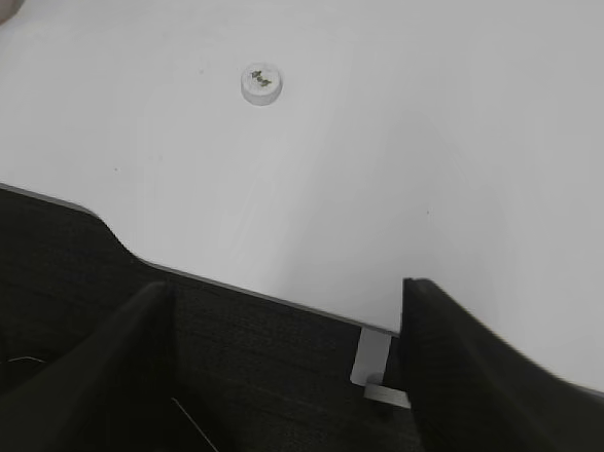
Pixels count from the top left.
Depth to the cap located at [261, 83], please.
0.378m
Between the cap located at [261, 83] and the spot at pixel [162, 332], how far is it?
0.301m
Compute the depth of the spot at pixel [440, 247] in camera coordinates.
0.351m
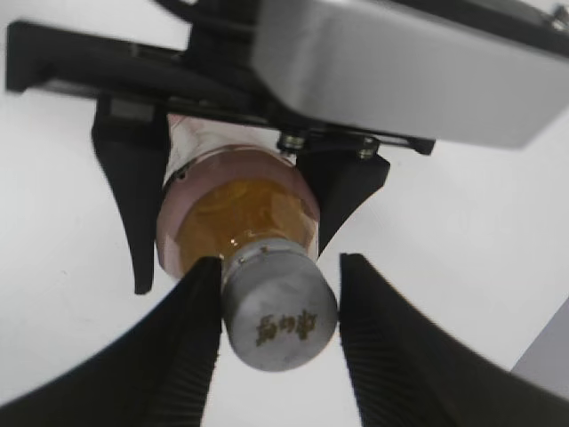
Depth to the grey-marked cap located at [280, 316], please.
0.103m
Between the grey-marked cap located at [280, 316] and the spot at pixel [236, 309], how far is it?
0.010m
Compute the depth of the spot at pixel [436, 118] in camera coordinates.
0.084m
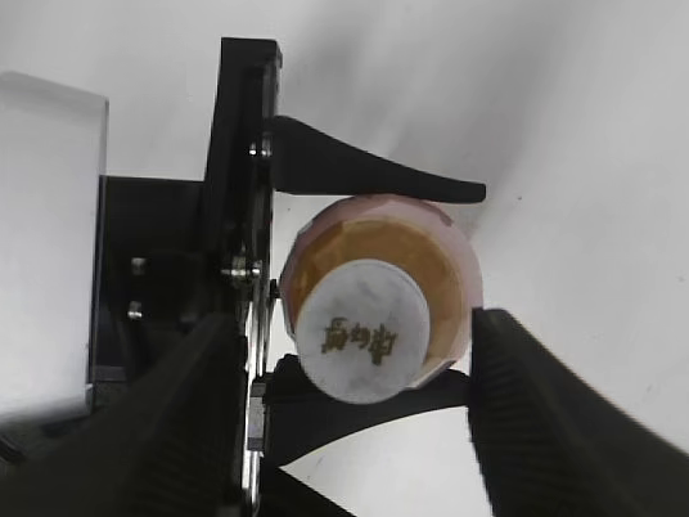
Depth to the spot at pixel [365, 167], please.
0.189m
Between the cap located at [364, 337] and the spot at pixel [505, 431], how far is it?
0.042m
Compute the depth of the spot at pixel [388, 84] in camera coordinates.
0.345m
